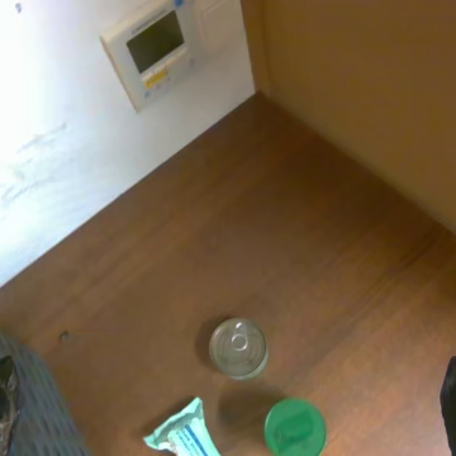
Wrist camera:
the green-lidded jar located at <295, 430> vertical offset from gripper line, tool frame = Down 30.4 cm
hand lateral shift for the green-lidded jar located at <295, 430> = Right 6.3 cm
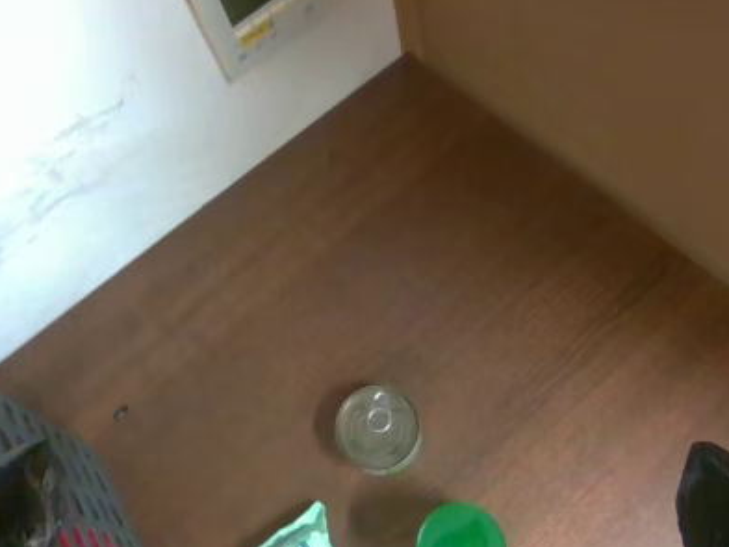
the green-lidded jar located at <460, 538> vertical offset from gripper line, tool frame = Down 30.0 cm
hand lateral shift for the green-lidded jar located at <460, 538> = Right 6.1 cm
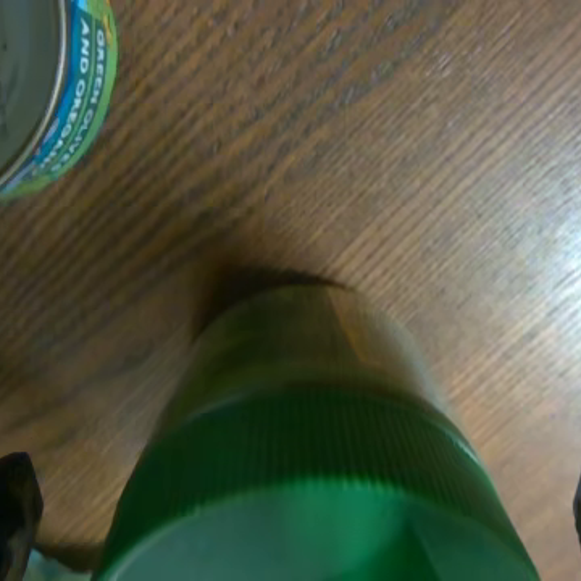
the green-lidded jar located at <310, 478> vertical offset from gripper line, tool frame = Up 2.5 cm
